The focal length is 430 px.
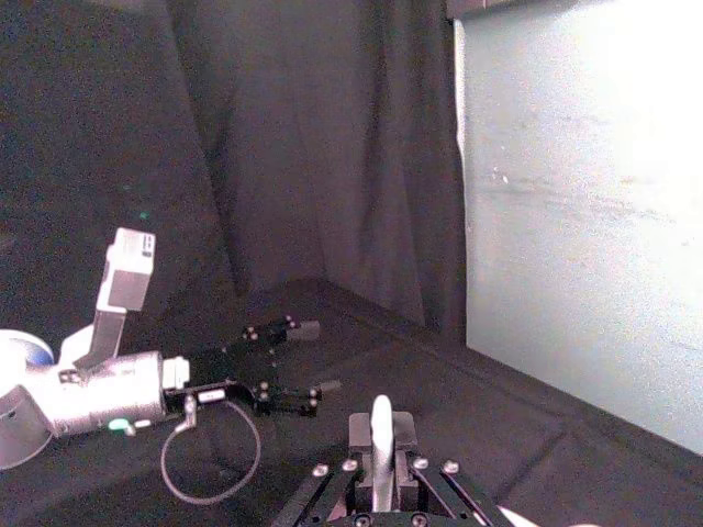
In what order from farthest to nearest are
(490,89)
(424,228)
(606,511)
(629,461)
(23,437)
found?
(424,228) → (490,89) → (629,461) → (606,511) → (23,437)

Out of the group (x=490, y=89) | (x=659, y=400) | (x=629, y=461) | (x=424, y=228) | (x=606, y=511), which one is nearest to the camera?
(x=606, y=511)

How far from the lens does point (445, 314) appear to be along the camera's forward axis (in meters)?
0.990

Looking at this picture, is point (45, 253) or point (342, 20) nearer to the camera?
point (45, 253)

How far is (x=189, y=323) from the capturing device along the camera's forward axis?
0.804 meters

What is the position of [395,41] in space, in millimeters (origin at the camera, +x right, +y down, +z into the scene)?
(86, -425, 818)

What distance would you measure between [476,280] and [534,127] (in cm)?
35.0

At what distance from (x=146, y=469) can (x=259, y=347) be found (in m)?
0.193

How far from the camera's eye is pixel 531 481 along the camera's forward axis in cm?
39.1

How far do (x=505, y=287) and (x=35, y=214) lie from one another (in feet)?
2.849

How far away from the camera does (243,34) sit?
0.737 meters

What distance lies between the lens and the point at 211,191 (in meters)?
0.796

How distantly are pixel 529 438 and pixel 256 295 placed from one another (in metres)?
0.595

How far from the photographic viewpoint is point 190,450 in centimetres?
47.4

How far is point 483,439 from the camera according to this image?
0.446 meters

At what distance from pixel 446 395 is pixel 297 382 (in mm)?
196

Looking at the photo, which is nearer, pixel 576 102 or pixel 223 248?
pixel 576 102

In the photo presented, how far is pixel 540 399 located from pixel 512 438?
0.245 ft

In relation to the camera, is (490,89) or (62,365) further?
(490,89)

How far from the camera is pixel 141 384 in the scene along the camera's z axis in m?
0.359

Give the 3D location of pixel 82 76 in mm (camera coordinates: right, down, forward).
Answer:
(-408, -287, 653)

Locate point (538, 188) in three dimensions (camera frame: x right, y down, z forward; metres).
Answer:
(0.344, -0.139, 0.788)

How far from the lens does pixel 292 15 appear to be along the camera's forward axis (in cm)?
75.6
